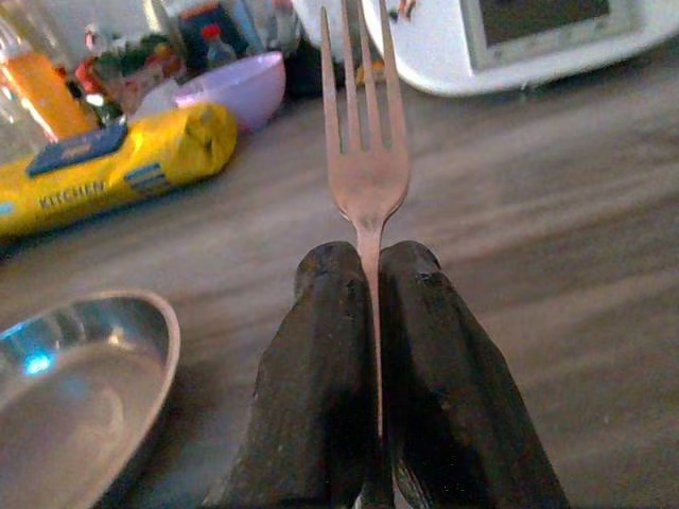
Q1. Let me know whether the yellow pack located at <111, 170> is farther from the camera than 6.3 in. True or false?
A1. true

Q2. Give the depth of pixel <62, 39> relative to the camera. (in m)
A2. approximately 0.643 m

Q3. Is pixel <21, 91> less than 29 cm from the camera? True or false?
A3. false

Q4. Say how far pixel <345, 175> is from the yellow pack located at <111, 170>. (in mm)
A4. approximately 330 mm

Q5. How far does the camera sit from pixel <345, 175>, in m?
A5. approximately 0.117 m

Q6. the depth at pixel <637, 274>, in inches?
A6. approximately 7.0 in

